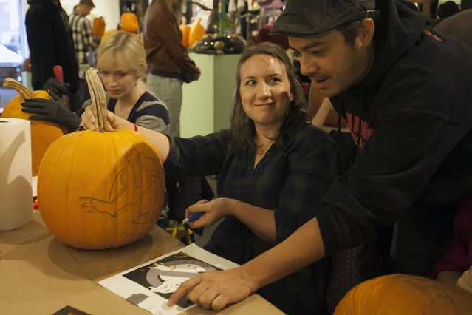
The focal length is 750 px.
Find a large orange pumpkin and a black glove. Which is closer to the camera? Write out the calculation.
Large orange pumpkin: pixel (100, 183), depth ≈ 176.0 cm
Black glove: pixel (52, 112), depth ≈ 224.6 cm
Compare the depths: 176.0 < 224.6
Closer to the camera: large orange pumpkin
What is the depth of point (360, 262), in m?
2.03
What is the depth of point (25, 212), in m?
1.92
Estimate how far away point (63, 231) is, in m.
1.78
